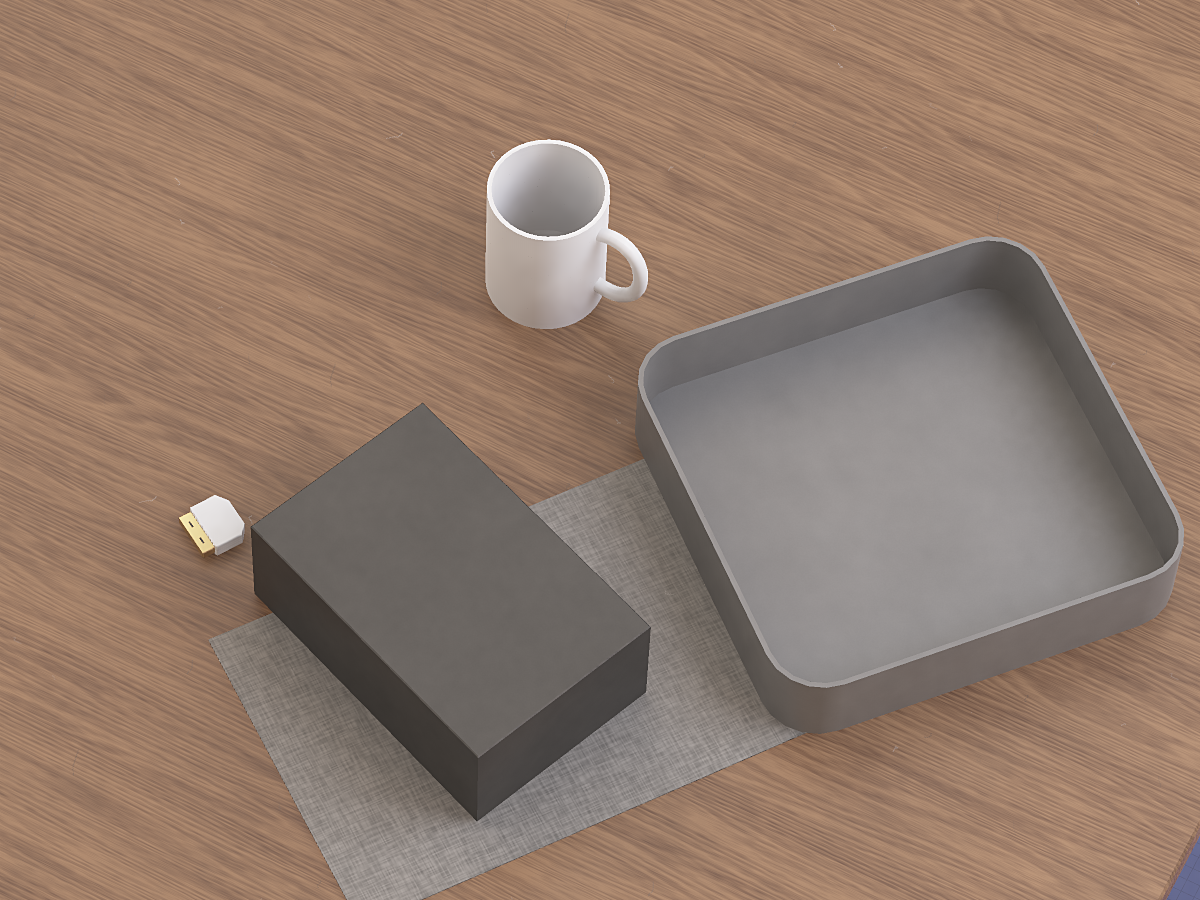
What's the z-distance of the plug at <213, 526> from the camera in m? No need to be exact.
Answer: 3.3
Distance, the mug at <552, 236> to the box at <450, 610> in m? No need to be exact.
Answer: 0.4
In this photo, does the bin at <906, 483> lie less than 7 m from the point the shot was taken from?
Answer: yes
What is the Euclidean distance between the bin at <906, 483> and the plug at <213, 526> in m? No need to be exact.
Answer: 0.5
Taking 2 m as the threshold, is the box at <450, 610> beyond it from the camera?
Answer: yes
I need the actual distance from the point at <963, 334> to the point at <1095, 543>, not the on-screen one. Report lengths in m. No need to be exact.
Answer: 0.2
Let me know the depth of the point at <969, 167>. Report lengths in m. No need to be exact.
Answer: 3.5
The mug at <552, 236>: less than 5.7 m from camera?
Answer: yes
